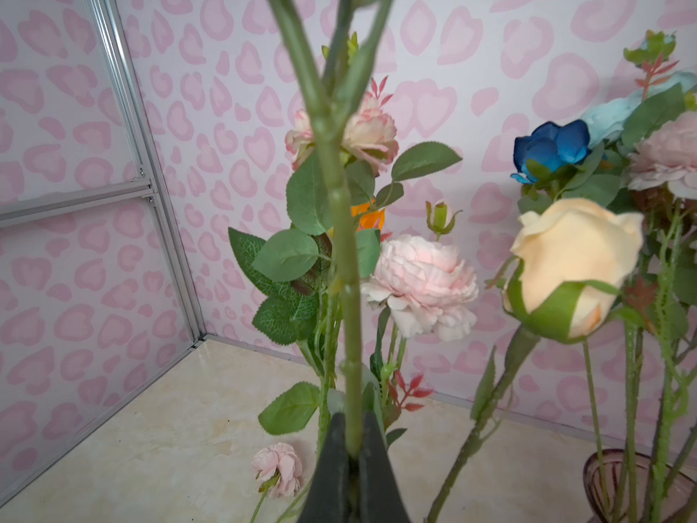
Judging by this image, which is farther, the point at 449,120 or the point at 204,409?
the point at 204,409

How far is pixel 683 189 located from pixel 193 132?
0.73m

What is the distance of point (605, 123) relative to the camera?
260 millimetres

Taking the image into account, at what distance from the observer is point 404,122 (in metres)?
0.47

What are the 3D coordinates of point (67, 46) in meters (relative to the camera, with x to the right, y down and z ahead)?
(-0.516, -0.370, 0.540)

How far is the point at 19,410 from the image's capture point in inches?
20.78

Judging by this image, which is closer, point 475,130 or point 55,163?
point 475,130

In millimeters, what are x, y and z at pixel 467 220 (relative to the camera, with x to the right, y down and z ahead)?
(197, -63, 482)

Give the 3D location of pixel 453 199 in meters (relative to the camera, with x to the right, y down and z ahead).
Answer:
(0.172, -0.094, 0.480)

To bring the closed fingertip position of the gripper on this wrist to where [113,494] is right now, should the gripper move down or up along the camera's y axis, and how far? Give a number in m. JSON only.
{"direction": "down", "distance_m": 0.294}

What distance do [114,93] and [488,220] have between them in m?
0.78

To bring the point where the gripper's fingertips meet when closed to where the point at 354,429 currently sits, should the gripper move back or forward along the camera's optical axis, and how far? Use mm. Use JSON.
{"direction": "back", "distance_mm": 19}

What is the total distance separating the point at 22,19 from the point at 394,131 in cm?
70.2

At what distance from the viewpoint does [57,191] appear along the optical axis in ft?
1.79

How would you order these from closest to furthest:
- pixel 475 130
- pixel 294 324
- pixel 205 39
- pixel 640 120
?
pixel 294 324 → pixel 640 120 → pixel 475 130 → pixel 205 39

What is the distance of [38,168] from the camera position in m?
0.52

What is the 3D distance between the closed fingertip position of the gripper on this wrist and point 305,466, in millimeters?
474

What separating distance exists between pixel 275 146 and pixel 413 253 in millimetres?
478

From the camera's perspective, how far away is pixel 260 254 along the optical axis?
16.3 cm

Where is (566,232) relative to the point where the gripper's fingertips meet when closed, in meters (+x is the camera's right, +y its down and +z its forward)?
(0.092, -0.062, 0.028)

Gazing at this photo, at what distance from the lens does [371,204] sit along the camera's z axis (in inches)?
8.56

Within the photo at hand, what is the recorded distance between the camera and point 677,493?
9.21 inches

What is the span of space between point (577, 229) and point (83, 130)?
79.6 centimetres

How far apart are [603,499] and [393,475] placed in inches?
12.35

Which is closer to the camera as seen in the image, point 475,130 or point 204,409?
point 475,130

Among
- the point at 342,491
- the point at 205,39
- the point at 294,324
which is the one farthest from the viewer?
the point at 205,39

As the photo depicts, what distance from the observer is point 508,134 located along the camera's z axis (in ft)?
1.38
